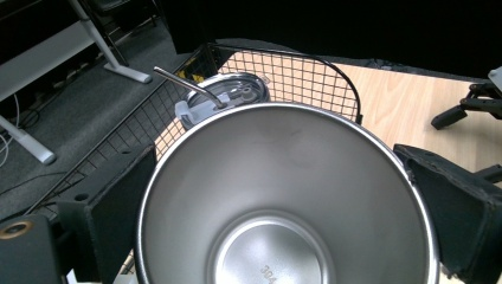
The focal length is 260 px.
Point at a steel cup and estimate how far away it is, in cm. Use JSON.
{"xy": [287, 195], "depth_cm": 11.1}
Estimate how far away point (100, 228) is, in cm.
6.1
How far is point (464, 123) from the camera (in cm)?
38.2
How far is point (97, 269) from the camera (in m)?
0.06
